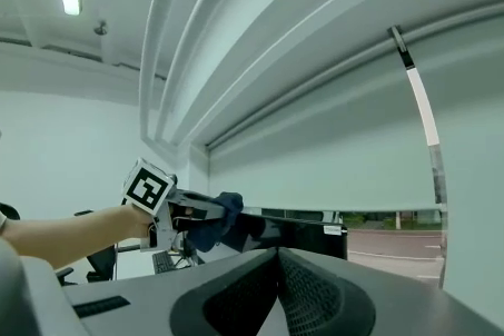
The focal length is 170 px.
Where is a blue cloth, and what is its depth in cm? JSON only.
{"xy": [205, 235], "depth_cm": 30.6}
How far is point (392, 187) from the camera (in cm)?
48.9
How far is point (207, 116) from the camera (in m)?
1.27
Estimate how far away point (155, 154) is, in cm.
208.7
